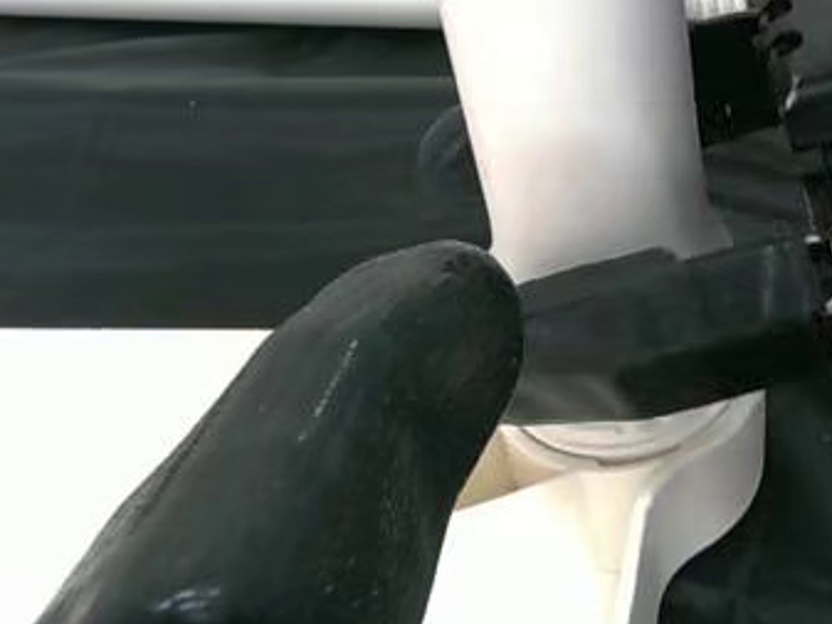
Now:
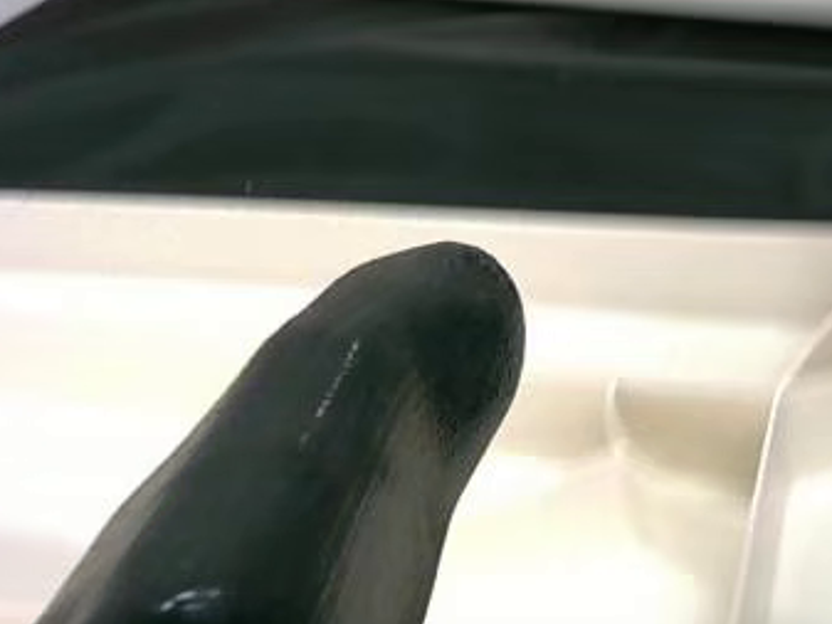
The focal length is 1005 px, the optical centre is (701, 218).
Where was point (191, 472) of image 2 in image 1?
on the gripper
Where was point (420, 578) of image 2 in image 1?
on the gripper
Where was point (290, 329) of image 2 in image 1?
on the gripper
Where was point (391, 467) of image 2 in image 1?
on the gripper
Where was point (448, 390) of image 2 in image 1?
on the gripper
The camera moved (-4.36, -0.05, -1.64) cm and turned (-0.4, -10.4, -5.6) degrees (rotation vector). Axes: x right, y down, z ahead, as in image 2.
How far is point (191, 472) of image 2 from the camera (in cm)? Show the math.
Match in image 1: it moves with the camera, so can't triangulate
Estimated depth ≈ 6.0 cm
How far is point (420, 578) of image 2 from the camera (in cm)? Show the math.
Match in image 1: it moves with the camera, so can't triangulate
Estimated depth ≈ 7.8 cm
